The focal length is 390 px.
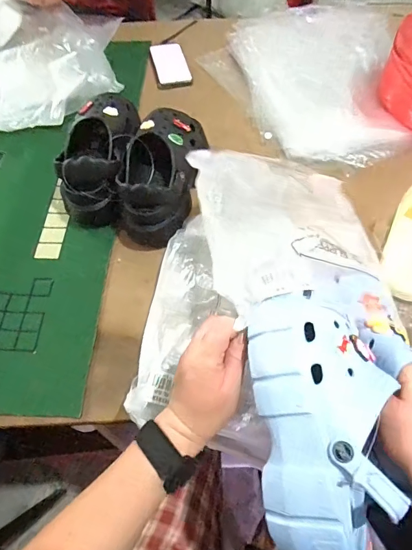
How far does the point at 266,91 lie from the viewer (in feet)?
2.460

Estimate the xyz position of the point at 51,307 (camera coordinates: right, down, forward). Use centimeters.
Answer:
(-22.5, 4.8, 57.4)

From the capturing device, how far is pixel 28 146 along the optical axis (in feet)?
2.355

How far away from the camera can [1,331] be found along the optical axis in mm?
544

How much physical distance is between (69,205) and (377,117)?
55.6cm

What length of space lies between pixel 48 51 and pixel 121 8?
0.367 metres

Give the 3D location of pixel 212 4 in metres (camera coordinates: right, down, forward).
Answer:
(0.036, -1.426, 2.074)

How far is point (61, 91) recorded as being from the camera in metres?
0.729

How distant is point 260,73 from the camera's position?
76.8 centimetres

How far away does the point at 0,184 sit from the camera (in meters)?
0.676

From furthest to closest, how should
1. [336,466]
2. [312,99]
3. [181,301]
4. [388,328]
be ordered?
[312,99] → [181,301] → [388,328] → [336,466]

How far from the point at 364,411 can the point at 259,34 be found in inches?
29.67

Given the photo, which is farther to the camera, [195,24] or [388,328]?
[195,24]

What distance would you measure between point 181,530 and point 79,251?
0.422 m

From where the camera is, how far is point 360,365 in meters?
0.363

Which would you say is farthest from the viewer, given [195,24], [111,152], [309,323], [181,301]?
[195,24]

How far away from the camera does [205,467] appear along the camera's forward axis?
1.929ft

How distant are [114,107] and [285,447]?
1.926 feet

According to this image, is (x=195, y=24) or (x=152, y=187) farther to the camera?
(x=195, y=24)

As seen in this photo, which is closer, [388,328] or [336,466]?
[336,466]

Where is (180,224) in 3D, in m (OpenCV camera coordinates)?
(-0.039, -0.077, 0.602)

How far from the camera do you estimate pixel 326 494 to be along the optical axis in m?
0.315

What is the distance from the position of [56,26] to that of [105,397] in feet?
2.492
